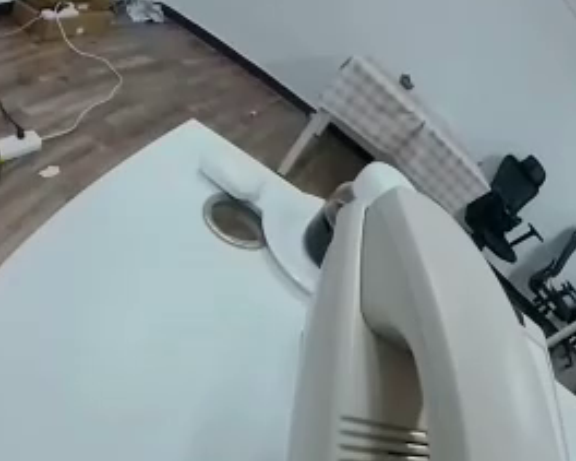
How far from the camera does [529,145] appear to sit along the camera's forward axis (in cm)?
241.1

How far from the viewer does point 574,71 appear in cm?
202.9

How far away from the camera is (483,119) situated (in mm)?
2472

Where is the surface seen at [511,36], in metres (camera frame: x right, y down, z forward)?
(1.522, -1.645, 2.138)

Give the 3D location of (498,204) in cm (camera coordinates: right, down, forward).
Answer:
(168.1, -31.0, 240.9)

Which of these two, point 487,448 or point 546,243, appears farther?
point 546,243

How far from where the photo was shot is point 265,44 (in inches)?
109.93

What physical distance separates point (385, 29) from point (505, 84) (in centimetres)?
102.7

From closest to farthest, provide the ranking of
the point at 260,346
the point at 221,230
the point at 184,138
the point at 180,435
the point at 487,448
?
the point at 487,448 < the point at 180,435 < the point at 260,346 < the point at 221,230 < the point at 184,138

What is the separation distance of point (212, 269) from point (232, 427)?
11.8cm

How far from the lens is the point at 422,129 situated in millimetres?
1632

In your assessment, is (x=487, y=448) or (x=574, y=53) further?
(x=574, y=53)

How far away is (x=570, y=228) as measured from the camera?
8.267 ft

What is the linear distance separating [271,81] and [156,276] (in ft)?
9.705

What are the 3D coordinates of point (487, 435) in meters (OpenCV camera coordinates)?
(0.040, 0.043, 0.051)

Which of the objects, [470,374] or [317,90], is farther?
[317,90]

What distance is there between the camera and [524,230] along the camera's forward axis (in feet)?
8.568

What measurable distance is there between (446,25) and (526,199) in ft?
5.265

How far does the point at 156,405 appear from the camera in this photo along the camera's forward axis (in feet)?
0.577

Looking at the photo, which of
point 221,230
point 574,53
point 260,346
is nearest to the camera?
point 260,346

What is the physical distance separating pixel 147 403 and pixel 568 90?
128.34 inches

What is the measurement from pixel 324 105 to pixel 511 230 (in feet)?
6.407

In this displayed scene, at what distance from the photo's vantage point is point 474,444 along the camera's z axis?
0.051 m
